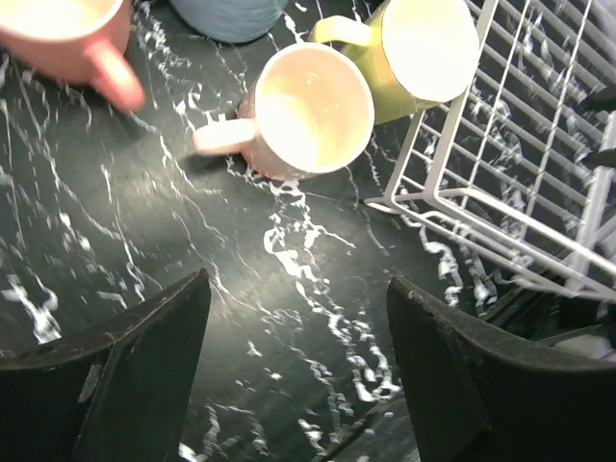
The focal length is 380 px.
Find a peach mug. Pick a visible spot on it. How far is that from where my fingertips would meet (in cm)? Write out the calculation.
Where the fingertips would meet: at (296, 281), depth ≈ 14.9 cm
Peach mug: at (308, 111), depth ≈ 29.8 cm
Forward = object depth − fingertip depth = 29.8 − 14.9 = 14.9 cm
Right of the fingertips ≈ 0.8 cm
Down from the fingertips ≈ -11.5 cm
Straight-line distance = √(forward² + right² + down²) = √(14.9² + 0.8² + (-11.5)²) = 18.8 cm
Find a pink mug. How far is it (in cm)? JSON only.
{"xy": [58, 38], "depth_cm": 18.9}
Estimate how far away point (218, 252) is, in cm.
32.2
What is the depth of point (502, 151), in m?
0.434
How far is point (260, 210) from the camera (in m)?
0.334
